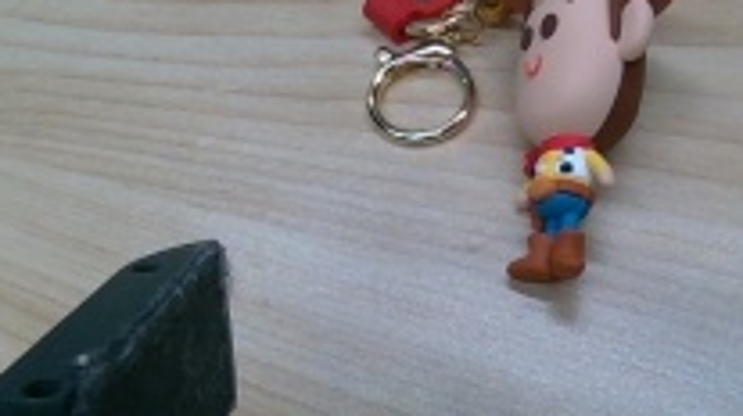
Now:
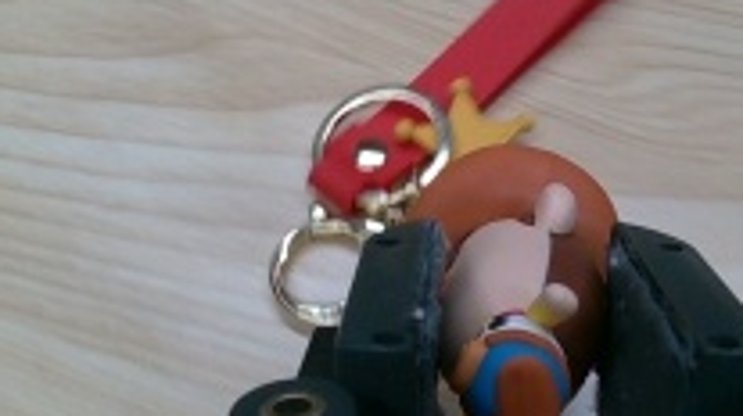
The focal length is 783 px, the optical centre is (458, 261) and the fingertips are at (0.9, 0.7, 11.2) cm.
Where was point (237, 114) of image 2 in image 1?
[333, 5]
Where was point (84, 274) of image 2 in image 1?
[205, 149]
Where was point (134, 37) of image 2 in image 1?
out of view
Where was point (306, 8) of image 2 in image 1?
out of view
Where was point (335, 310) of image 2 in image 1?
[431, 134]
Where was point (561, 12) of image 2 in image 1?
out of view
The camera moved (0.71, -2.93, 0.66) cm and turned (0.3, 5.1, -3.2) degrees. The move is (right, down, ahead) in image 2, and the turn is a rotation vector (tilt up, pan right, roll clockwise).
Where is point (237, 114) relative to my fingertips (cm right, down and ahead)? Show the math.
Same point in image 1: (333, 5)
Lens distortion: small
With the camera's turn undone = (333, 5) rotated by (-0.3, -5.1, 3.2) degrees = (275, -4)
Shift in y = -4 − 114 = -118 px
Pixels from centre = -4 − 261 = -265 px
Depth = (focal length × move down − pixels from centre × move ahead) / shift = (783 × (-2.93) − (-265) × 0.66) / (-118) = (-2294.19 − (-174.9)) / (-118) = -2119.29 / (-118) = 18.0 cm
Right of the camera = (x − centre x) × depth / focal length = (237 − 458) × 18.0 / 783 = -5.1 cm
Down from the camera = (y − centre y) × depth / focal length = (114 − 261) × 18.0 / 783 = -3.4 cm
Offset = (right, down, depth) − fingertips = (-5.1, -3.4, 18.0) − (0.9, 0.7, 11.2) = (-6.0, -4.1, 6.8) cm
Between the fingers? no
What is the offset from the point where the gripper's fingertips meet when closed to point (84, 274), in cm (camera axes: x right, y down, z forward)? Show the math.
Same point in image 1: (205, 149)
Lens distortion: small
With the camera's turn undone = (205, 149) rotated by (-0.3, -5.1, 3.2) degrees = (133, 133)
Shift in y = 133 − 274 = -141 px
Pixels from centre = 133 − 261 = -128 px
Depth = (focal length × move down − pixels from centre × move ahead) / shift = (783 × (-2.93) − (-128) × 0.66) / (-141) = (-2294.19 − (-84.48)) / (-141) = -2209.71 / (-141) = 15.7 cm
Right of the camera = (x − centre x) × depth / focal length = (84 − 458) × 15.7 / 783 = -7.5 cm
Down from the camera = (y − centre y) × depth / focal length = (274 − 261) × 15.7 / 783 = 0.3 cm
Offset = (right, down, depth) − fingertips = (-7.5, 0.3, 15.7) − (0.9, 0.7, 11.2) = (-8.4, -0.4, 4.5) cm
Between the fingers? no
